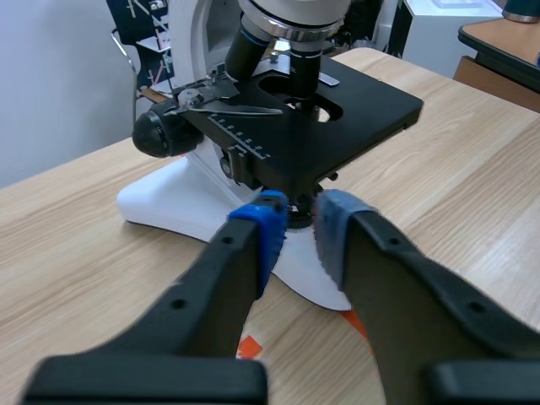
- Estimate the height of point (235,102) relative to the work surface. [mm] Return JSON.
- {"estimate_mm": 185}
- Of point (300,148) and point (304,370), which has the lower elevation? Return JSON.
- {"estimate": "point (304,370)"}
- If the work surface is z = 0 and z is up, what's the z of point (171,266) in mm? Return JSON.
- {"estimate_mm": 0}
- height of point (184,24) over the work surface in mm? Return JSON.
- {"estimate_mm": 218}
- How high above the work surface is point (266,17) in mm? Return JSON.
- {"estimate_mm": 245}
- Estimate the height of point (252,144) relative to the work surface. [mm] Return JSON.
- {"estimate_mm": 183}
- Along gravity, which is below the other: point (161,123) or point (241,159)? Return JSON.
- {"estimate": "point (161,123)"}
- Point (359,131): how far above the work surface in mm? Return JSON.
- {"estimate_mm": 183}
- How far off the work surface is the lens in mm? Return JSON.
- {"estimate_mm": 308}
